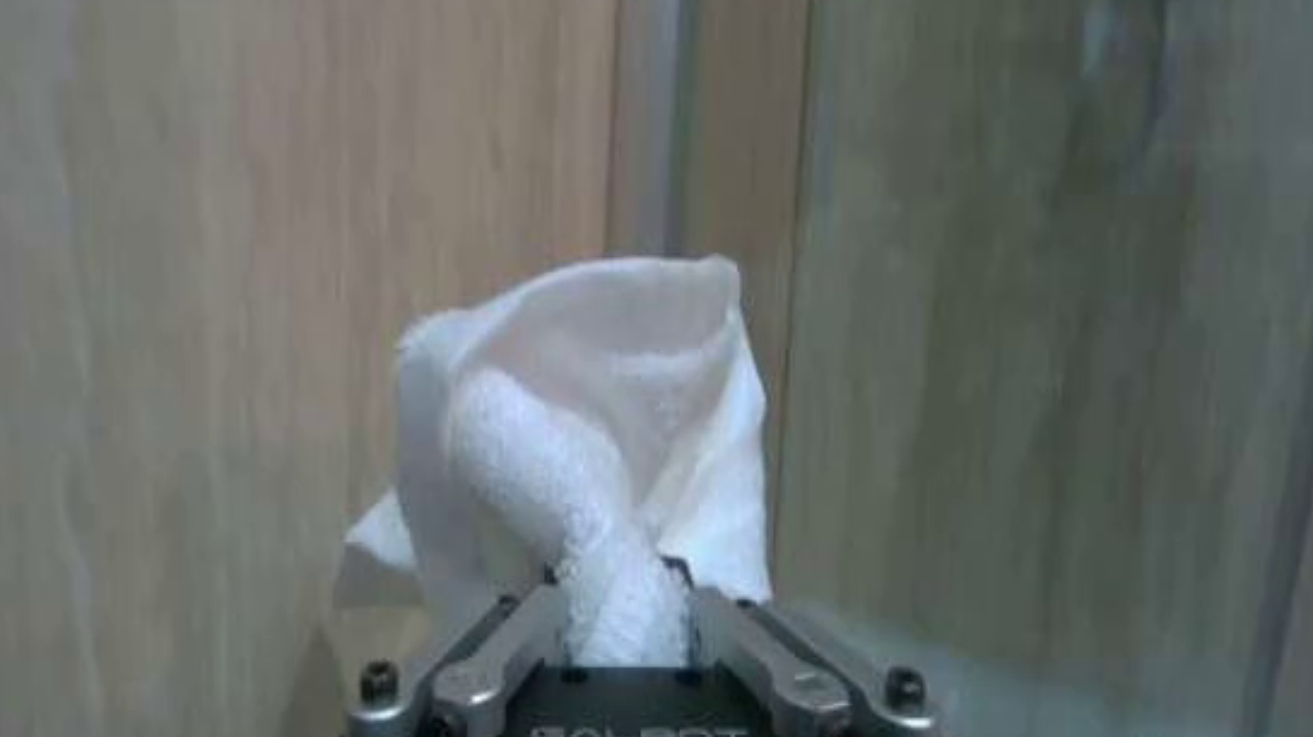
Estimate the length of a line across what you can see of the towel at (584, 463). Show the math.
Actual size ≈ 10.1 cm
Edge pixels: (396, 468), (765, 459)
Apparent size = √((765 − 396)² + (468 − 459)²) = 369 px
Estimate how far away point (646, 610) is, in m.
0.176
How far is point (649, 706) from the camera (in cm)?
14.1
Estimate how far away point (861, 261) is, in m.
0.492
